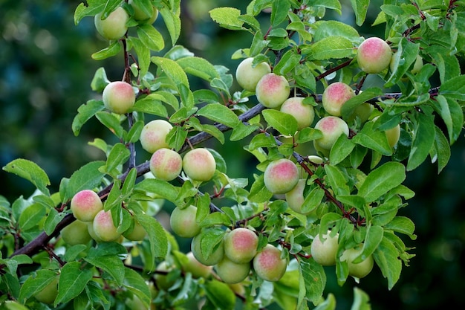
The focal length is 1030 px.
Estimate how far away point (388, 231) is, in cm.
81.4
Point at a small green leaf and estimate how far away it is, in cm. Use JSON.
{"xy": [382, 181], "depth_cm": 81.1}
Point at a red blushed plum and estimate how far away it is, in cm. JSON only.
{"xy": [270, 264], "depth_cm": 89.0}
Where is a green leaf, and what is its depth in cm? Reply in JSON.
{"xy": [421, 140], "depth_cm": 79.6}
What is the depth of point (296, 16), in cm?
86.9
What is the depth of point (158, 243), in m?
0.876
